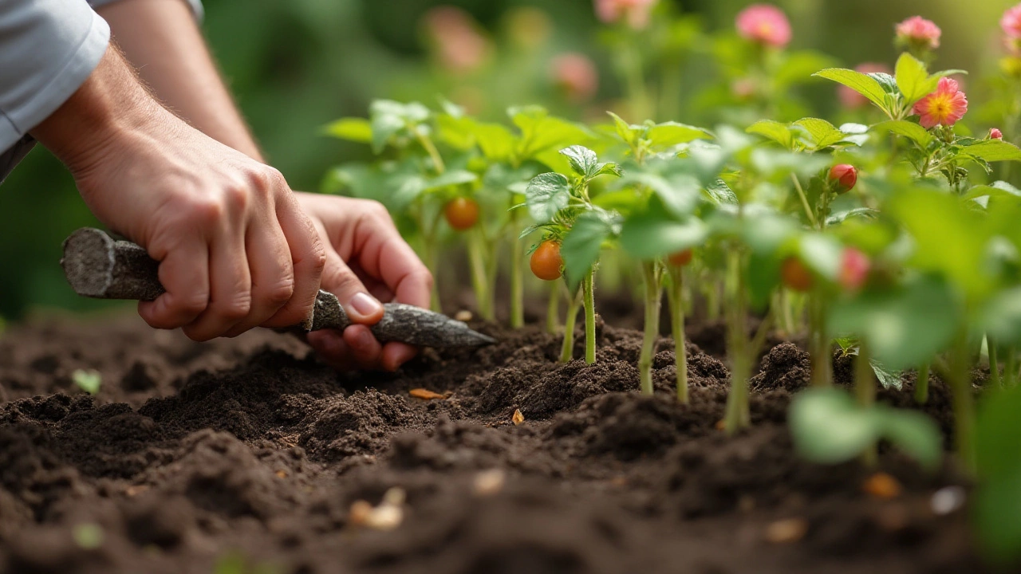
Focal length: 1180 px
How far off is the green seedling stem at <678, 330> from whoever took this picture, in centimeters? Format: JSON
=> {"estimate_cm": 69.4}
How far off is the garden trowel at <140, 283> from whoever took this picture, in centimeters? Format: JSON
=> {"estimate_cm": 72.1}
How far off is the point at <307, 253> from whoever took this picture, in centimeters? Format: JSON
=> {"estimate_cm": 77.5}
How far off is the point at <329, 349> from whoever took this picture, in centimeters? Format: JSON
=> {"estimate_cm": 88.2}
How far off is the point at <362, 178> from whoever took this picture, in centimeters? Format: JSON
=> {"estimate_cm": 102.4}
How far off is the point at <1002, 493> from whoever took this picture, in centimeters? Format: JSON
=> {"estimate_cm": 51.0}
